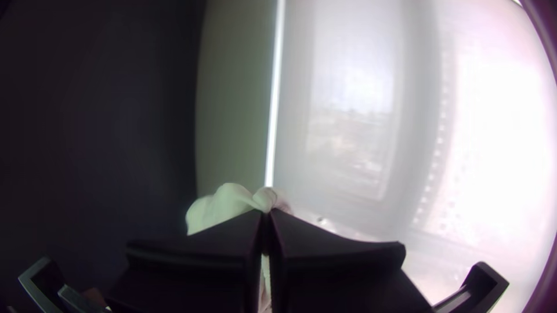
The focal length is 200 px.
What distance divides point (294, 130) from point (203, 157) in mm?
589

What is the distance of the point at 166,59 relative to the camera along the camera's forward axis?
858 millimetres

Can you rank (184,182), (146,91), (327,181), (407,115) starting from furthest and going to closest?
(184,182), (146,91), (327,181), (407,115)

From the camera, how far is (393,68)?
463 mm

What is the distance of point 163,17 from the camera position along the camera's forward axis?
755mm

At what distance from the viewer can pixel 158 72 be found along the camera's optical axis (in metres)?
0.844

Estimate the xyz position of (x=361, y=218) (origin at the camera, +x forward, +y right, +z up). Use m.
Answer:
(0.590, 0.324, -0.194)

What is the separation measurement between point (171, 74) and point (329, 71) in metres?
0.787

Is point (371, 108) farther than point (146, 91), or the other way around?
point (146, 91)

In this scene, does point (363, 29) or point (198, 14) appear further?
point (198, 14)

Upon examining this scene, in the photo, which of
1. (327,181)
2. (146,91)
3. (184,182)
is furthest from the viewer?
(184,182)

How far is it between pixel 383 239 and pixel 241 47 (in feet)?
3.151

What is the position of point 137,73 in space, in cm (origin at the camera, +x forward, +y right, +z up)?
(76.7, -61.6, 42.2)

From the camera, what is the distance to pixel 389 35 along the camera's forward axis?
444mm

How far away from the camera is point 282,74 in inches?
27.64

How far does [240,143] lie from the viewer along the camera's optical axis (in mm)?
889

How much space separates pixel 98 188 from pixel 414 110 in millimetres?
1310

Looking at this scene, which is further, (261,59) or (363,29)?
(261,59)

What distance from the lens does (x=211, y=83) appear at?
965mm

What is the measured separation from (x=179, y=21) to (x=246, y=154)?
0.837 meters

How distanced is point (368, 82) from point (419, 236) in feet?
1.692

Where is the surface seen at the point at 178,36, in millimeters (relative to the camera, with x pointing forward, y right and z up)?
(862, -466, 676)

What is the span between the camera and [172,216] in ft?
3.569
